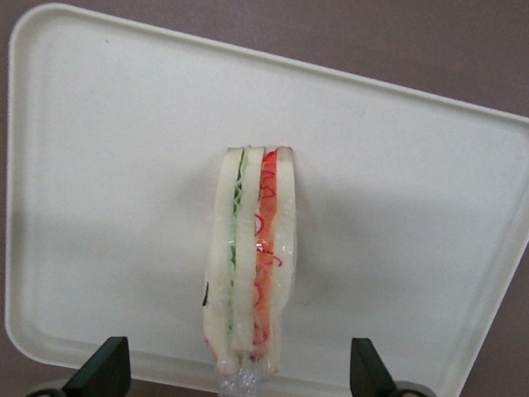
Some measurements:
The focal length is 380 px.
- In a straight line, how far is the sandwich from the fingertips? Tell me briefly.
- Something like 61 millimetres.
